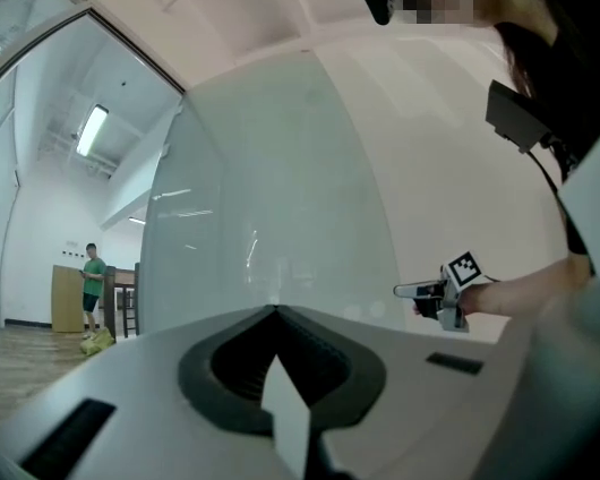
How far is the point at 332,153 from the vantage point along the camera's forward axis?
520 mm

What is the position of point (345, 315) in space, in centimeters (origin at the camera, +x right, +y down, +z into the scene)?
(12.3, 20.1, 44.0)

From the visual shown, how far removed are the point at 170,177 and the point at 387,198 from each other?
88.5 cm

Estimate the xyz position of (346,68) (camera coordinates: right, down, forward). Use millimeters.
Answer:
(299, -949, 681)

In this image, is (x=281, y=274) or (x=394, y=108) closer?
(x=281, y=274)

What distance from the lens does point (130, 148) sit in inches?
78.42

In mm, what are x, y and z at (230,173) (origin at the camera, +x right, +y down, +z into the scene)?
(-254, -242, 562)

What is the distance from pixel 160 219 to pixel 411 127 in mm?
1118

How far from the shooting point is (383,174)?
52.2 cm

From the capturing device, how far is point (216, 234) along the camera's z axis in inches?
20.64

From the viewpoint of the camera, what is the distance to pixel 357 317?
436mm

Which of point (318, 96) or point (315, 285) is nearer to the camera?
point (315, 285)

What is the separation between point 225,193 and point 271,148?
0.231 meters

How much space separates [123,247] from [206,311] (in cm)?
421.0

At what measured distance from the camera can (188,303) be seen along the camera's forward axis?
1.606 feet

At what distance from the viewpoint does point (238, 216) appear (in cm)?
52.5

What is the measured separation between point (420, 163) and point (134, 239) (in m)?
4.979

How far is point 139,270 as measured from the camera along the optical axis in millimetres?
541

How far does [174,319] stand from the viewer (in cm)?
48.2

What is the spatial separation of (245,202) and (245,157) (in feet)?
0.605

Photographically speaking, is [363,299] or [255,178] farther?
[255,178]
